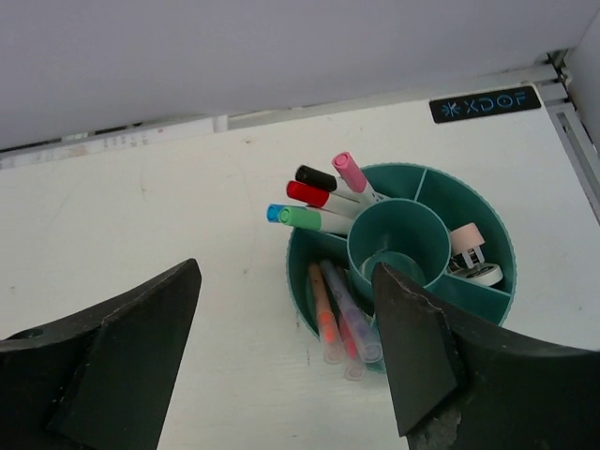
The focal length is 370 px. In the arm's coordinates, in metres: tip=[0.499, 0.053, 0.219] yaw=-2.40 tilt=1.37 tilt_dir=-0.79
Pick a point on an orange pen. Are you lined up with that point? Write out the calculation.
Orange pen: pixel (324, 321)
Spot straight below the gripper: (317, 325)
Offset right in the image ≈ 0.004 m
Offset up in the image ≈ 0.002 m
Image right, in the arm's axes = (cos(yaw), sin(yaw)) = (cos(-2.40), sin(-2.40)) = (-0.737, -0.675)
Image up, in the arm's axes = (-sin(yaw), cos(yaw)) = (0.675, -0.737)
Move = offset right × image right + offset up × image up = 0.004 × (-0.737, -0.675) + 0.002 × (0.675, -0.737) = (-0.002, -0.004) m
New position = tip + move = (0.499, 0.053) + (-0.002, -0.004) = (0.497, 0.049) m
Length of the move = √((-0.002)² + (-0.004)²) = 0.004 m
Lined up (within 0.02 m)? 0.004 < 0.02, so yes
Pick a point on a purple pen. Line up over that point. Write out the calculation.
Purple pen: pixel (353, 317)
Spot straight below the gripper: (317, 325)
Offset right in the image ≈ 0.023 m
Offset up in the image ≈ 0.001 m
Image right, in the arm's axes = (cos(yaw), sin(yaw)) = (cos(-2.40), sin(-2.40)) = (-0.737, -0.675)
Image up, in the arm's axes = (-sin(yaw), cos(yaw)) = (0.675, -0.737)
Move = offset right × image right + offset up × image up = 0.023 × (-0.737, -0.675) + 0.001 × (0.675, -0.737) = (-0.016, -0.016) m
New position = tip + move = (0.499, 0.053) + (-0.016, -0.016) = (0.483, 0.037) m
Length of the move = √((-0.016)² + (-0.016)²) = 0.023 m
Lined up to begin with (within 0.02 m)? 0.023 ≥ 0.02, so no
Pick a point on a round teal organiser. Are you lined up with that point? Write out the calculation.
Round teal organiser: pixel (487, 213)
Spot straight below the gripper: (317, 325)
Offset right in the image ≈ 0.118 m
Offset up in the image ≈ 0.071 m
Image right, in the arm's axes = (cos(yaw), sin(yaw)) = (cos(-2.40), sin(-2.40)) = (-0.737, -0.675)
Image up, in the arm's axes = (-sin(yaw), cos(yaw)) = (0.675, -0.737)
Move = offset right × image right + offset up × image up = 0.118 × (-0.737, -0.675) + 0.071 × (0.675, -0.737) = (-0.039, -0.132) m
New position = tip + move = (0.499, 0.053) + (-0.039, -0.132) = (0.460, -0.079) m
Length of the move = √((-0.039)² + (-0.132)²) = 0.138 m
Lined up (within 0.02 m)? 0.138 ≥ 0.02, so no
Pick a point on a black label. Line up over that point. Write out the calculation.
Black label: pixel (487, 103)
Spot straight below the gripper: (317, 325)
Offset right in the image ≈ 0.178 m
Offset up in the image ≈ 0.252 m
Image right, in the arm's axes = (cos(yaw), sin(yaw)) = (cos(-2.40), sin(-2.40)) = (-0.737, -0.675)
Image up, in the arm's axes = (-sin(yaw), cos(yaw)) = (0.675, -0.737)
Move = offset right × image right + offset up × image up = 0.178 × (-0.737, -0.675) + 0.252 × (0.675, -0.737) = (0.039, -0.306) m
New position = tip + move = (0.499, 0.053) + (0.039, -0.306) = (0.538, -0.253) m
Length of the move = √(0.039² + (-0.306)²) = 0.308 m
Lined up to begin with (within 0.02 m)? 0.308 ≥ 0.02, so no
